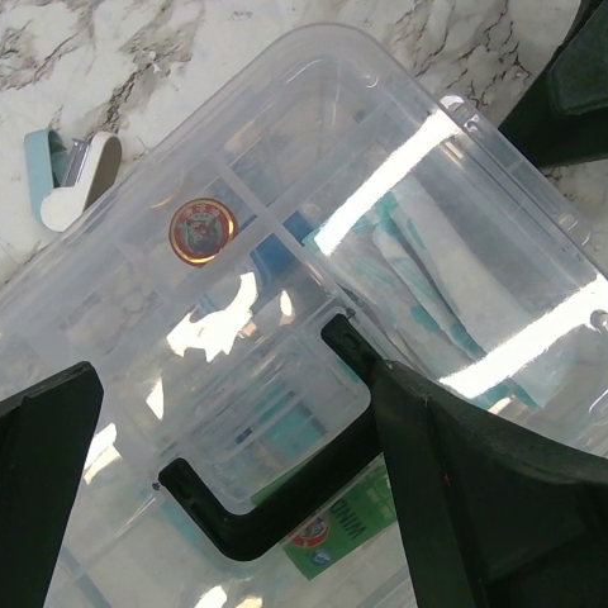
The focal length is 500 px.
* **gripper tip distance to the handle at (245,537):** 5.3 centimeters
